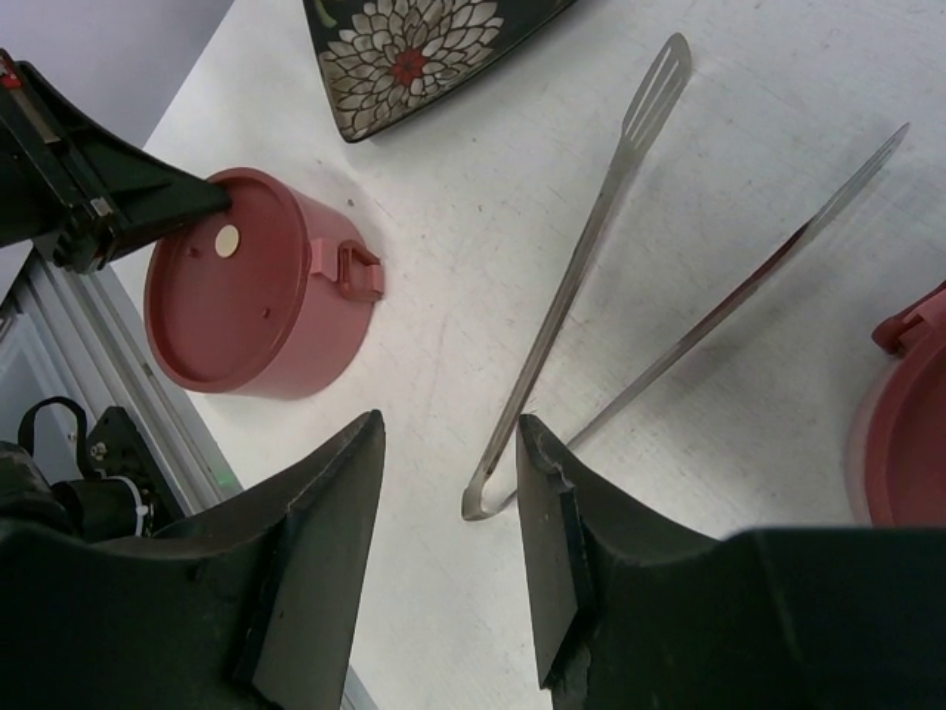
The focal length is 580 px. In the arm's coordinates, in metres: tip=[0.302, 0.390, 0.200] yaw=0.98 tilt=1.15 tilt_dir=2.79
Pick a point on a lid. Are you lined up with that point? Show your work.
Lid: pixel (225, 287)
Spot straight below the gripper: (618, 457)
Offset right in the image ~ -0.232 m
Offset up in the image ~ 0.107 m
Image right, in the arm's axes = (cos(yaw), sin(yaw)) = (cos(0.98), sin(0.98)) = (0.557, 0.830)
Image up, in the arm's axes = (-sin(yaw), cos(yaw)) = (-0.830, 0.557)
Move = offset right * image right + offset up * image up = -0.232 * (0.557, 0.830) + 0.107 * (-0.830, 0.557) = (-0.218, -0.133) m
Goal = tip + move = (0.302, 0.390) + (-0.218, -0.133) = (0.084, 0.257) m
Length of the move = sqrt((-0.218)**2 + (-0.133)**2) = 0.255 m
Lined up (within 0.02 m)? 0.255 >= 0.02, so no
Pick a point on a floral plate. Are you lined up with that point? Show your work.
Floral plate: pixel (392, 55)
Spot straight below the gripper: (618, 457)
Offset right in the image ~ -0.139 m
Offset up in the image ~ 0.275 m
Image right, in the arm's axes = (cos(yaw), sin(yaw)) = (cos(0.98), sin(0.98)) = (0.557, 0.830)
Image up, in the arm's axes = (-sin(yaw), cos(yaw)) = (-0.830, 0.557)
Move = offset right * image right + offset up * image up = -0.139 * (0.557, 0.830) + 0.275 * (-0.830, 0.557) = (-0.306, 0.038) m
Goal = tip + move = (0.302, 0.390) + (-0.306, 0.038) = (-0.004, 0.428) m
Length of the move = sqrt((-0.306)**2 + 0.038**2) = 0.308 m
Lined up (within 0.02 m)? 0.308 >= 0.02, so no
